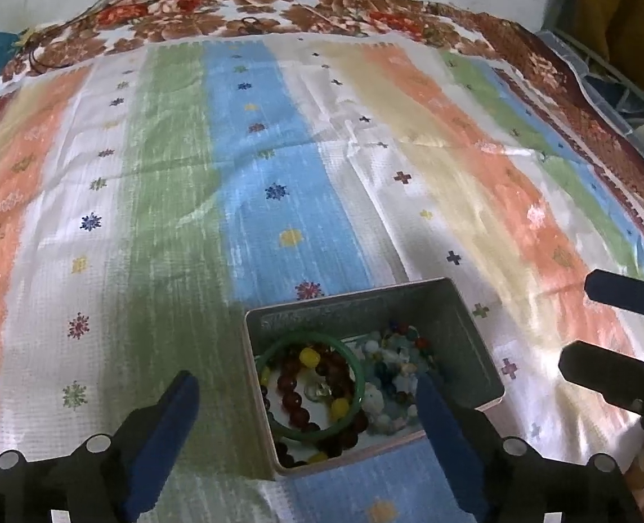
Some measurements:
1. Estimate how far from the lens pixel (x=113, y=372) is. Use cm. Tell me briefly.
The distance between the lens and pixel (x=113, y=372) is 19.9 cm.
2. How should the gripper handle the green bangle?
Grip it gently by the rim and lift slowly, since it may be brittle and could snag the beads around it.
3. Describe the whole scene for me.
A gray rectangular container holding beaded jewelry and a green bangle sits on a striped cloth with small flower and cross motifs. Two dark gripper fingers reach in from the bottom left and right, and a brown floral fabric is visible at the back.
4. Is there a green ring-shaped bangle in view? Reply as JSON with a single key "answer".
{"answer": "yes"}
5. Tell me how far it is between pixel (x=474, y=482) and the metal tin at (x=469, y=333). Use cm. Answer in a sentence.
The 3D distance between pixel (x=474, y=482) and the metal tin at (x=469, y=333) comes to 15.4 cm.
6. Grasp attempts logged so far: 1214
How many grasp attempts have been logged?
1214 attempts
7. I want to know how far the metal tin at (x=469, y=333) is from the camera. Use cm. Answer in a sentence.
The distance between the camera and the metal tin at (x=469, y=333) comes out to 20.4 cm.
